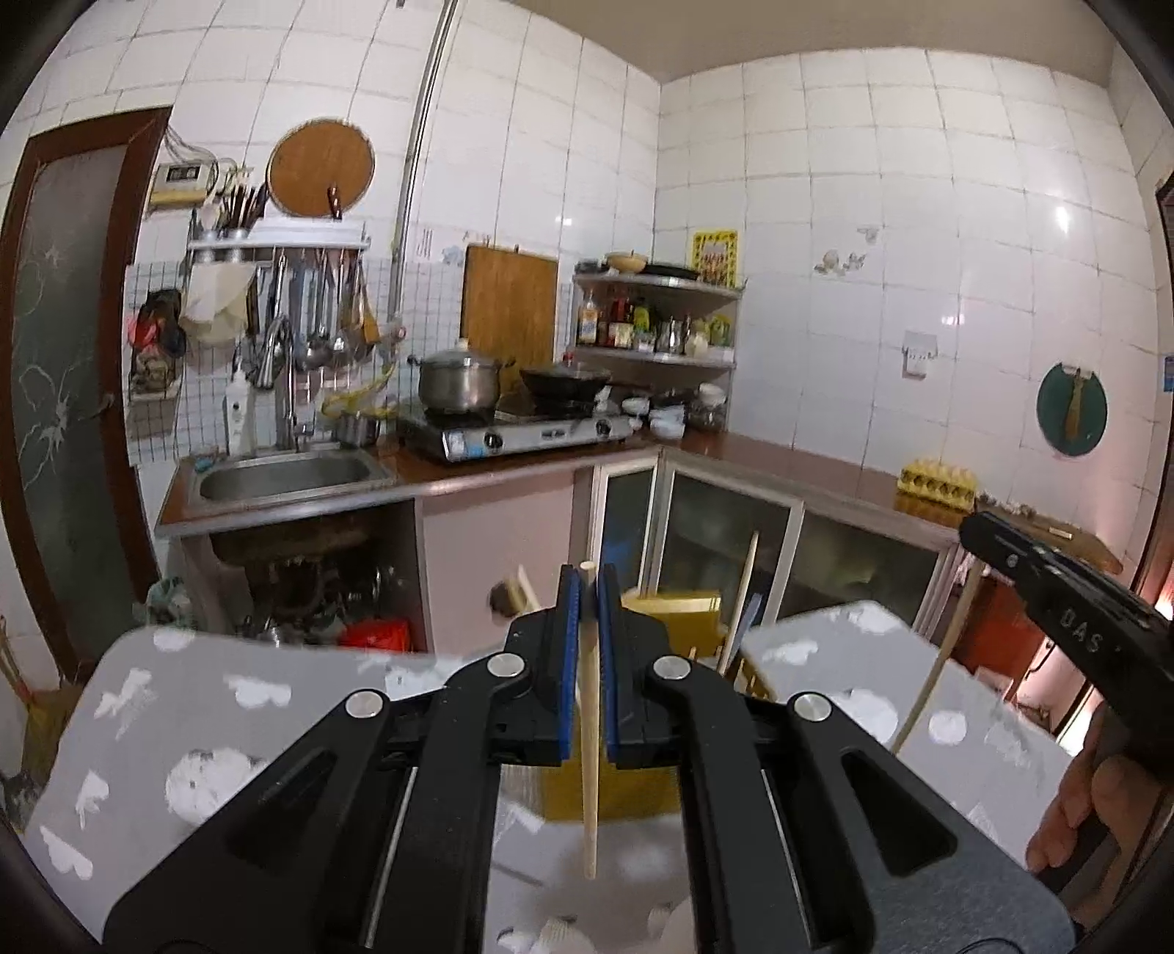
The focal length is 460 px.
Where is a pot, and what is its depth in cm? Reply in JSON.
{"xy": [458, 379], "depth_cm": 120.6}
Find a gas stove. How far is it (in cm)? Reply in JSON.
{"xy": [515, 425], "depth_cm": 124.1}
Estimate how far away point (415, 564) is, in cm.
105.4
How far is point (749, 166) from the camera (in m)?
1.69
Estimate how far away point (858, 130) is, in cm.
127.2
